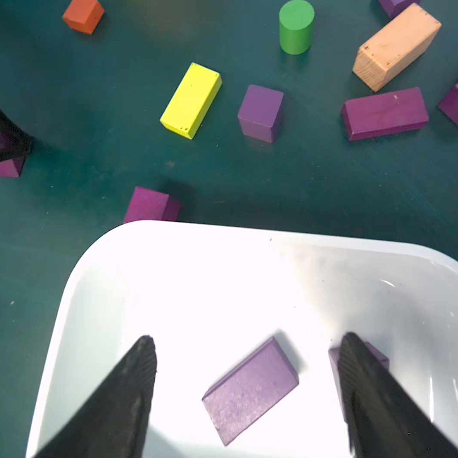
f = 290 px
Prompt: need to line the fingers up with the shallow white plastic storage bin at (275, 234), which way, left or right?
Response: Right

Prompt: How far forward of the tool tip is the oblong purple brick, along the tool axis? Use millimeters.
Response: Approximately 57 mm

Prompt: For a straight-on approach to the oblong purple brick, what lateral and vertical repositioning does the gripper need first? Use millimeters.
Response: 6 mm right; 111 mm down

Prompt: In the approach direction, what's the distance between the fingertips and the shallow white plastic storage bin? Use millimeters.
Response: Approximately 77 mm

